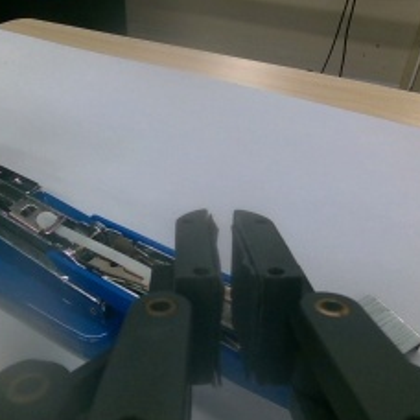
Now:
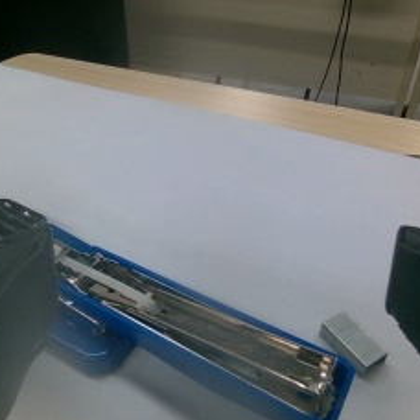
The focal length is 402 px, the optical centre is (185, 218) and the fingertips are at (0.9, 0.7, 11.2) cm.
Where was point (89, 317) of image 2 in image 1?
[87, 294]
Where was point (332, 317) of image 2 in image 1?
[360, 300]
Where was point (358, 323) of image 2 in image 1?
[388, 307]
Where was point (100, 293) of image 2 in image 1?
[101, 267]
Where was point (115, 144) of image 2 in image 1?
[114, 110]
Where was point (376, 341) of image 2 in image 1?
[410, 327]
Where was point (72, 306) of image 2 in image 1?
[69, 282]
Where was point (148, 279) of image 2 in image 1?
[155, 251]
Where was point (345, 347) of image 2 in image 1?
[382, 332]
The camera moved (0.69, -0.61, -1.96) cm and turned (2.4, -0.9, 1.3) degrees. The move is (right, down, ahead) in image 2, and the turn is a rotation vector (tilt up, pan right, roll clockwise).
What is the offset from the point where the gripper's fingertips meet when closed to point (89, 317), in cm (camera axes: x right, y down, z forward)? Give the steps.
In image 1: (87, 294)
Lens distortion: small
With the camera's turn undone = (87, 294) rotated by (-2.4, 0.9, -1.3) degrees = (95, 313)
Shift in x = 95 − 89 = 6 px, too small to triangulate
Estimated depth ≈ 16.2 cm
Right of the camera = (x − centre x) × depth / focal length = (89 − 185) × 16.2 / 402 = -3.9 cm
Down from the camera = (y − centre y) × depth / focal length = (317 − 218) × 16.2 / 402 = 4.0 cm
From the fingertips = (right, down, depth) − fingertips = (-3.9, 4.0, 16.2) − (0.9, 0.7, 11.2) = (-4.8, 3.3, 5.0) cm
Between the fingers? no
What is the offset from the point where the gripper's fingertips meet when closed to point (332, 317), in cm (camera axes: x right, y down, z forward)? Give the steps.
In image 1: (360, 300)
Lens distortion: small
With the camera's turn undone = (360, 300) rotated by (-2.4, 0.9, -1.3) degrees = (371, 314)
Shift in x = 371 − 332 = 39 px
Pixels from centre = 371 − 185 = 186 px
Depth = (focal length × move right − pixels from centre × move ahead) / shift = (402 × 0.69 − 186 × (-1.96)) / 39 = (277.38 − (-364.56)) / 39 = 641.94 / 39 = 16.5 cm
Right of the camera = (x − centre x) × depth / focal length = (332 − 185) × 16.5 / 402 = 6.0 cm
Down from the camera = (y − centre y) × depth / focal length = (317 − 218) × 16.5 / 402 = 4.1 cm
From the fingertips = (right, down, depth) − fingertips = (6.0, 4.1, 16.5) − (0.9, 0.7, 11.2) = (5.1, 3.4, 5.3) cm
Between the fingers? no
